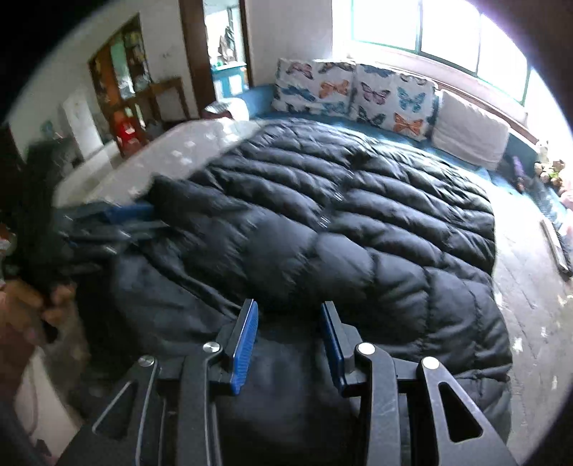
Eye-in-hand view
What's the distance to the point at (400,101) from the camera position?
103.5 centimeters
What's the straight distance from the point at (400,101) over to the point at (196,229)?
148.4 centimeters
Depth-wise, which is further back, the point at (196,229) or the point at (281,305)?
the point at (196,229)
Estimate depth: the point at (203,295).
16.2 centimeters
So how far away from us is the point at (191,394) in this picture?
4.9 centimeters
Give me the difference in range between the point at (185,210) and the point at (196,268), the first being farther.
3.9 centimeters
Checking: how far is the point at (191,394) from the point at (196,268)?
13.9 centimeters
